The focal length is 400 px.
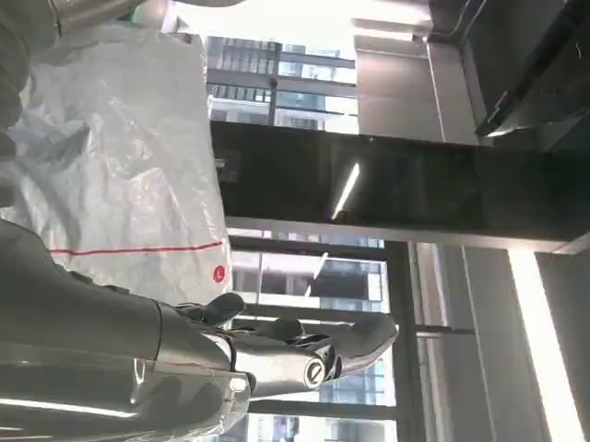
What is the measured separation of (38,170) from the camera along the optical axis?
1.098 feet

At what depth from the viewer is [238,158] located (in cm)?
49.1

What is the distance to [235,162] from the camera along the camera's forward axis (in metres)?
0.49

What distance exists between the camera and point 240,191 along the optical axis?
469 millimetres
